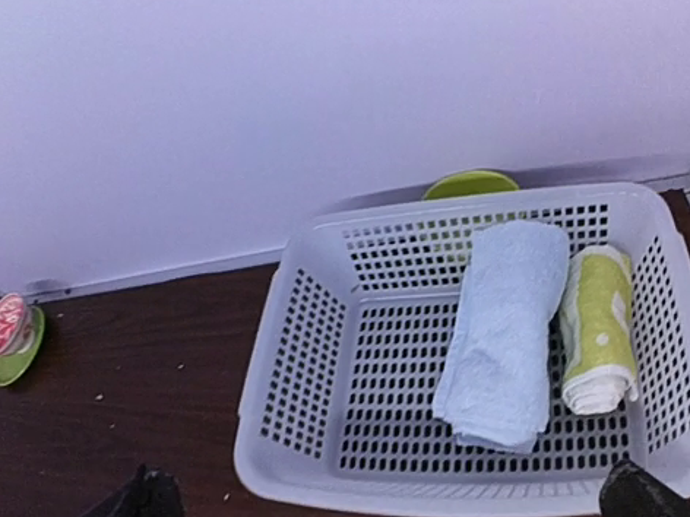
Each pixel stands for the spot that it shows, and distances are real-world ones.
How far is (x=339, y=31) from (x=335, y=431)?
0.361 meters

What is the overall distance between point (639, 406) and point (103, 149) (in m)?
0.605

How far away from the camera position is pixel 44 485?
1.727 ft

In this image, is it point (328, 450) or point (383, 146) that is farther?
point (383, 146)

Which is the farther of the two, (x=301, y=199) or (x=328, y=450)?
(x=301, y=199)

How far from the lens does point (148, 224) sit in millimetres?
619

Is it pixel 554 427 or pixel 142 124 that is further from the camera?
pixel 142 124

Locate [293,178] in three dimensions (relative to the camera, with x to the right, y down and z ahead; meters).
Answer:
(-0.058, -0.087, 0.541)

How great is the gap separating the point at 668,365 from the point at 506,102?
28.2 cm

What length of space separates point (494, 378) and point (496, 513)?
0.360 feet

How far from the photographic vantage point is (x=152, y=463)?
497 millimetres

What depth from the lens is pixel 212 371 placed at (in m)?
0.544

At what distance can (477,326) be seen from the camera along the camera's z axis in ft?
1.243

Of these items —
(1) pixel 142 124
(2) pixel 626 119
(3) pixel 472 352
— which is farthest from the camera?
(1) pixel 142 124

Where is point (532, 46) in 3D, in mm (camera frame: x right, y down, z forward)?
(166, -190, 392)

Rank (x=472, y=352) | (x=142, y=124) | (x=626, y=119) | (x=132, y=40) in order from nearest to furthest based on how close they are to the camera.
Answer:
(x=472, y=352), (x=132, y=40), (x=626, y=119), (x=142, y=124)

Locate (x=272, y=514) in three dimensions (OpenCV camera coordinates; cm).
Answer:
(-7.1, 24.0, 42.1)

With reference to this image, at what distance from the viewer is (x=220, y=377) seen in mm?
537

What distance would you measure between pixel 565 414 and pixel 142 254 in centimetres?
57.5

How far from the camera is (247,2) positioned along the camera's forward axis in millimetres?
380

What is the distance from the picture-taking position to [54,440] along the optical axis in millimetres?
567

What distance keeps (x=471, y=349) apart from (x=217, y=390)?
0.963 feet

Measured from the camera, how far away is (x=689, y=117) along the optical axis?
0.427 meters
